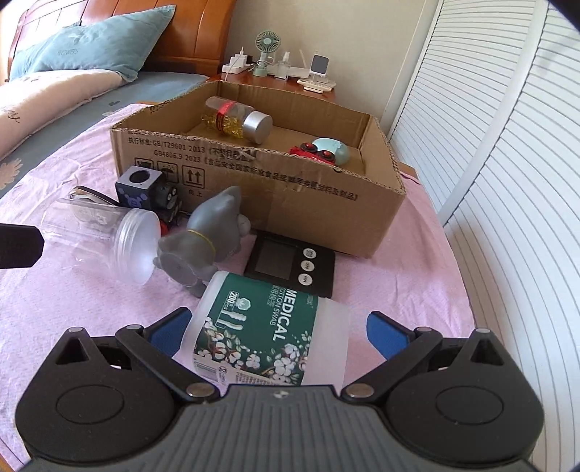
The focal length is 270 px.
<question>Please compute the straight-line distance between the dark cube located at [140, 187] and the surface at [431, 54].</question>
<answer>119.3 cm</answer>
<question>Give the depth of the surface at [276, 210] relative to the camera.</question>
<answer>21.0 cm</answer>
<question>Do you think the pill bottle located at [237, 122] or the dark cube located at [140, 187] is closer to the camera?</question>
<answer>the dark cube</answer>
<question>Now determine: the grey figurine located at [207, 240] or the black timer located at [286, 263], which is farther from the camera?</question>
<answer>the black timer</answer>
<question>Please tell me the depth of the cotton swab container located at [265, 338] as seen from the camera.</question>
<answer>12.6 cm</answer>
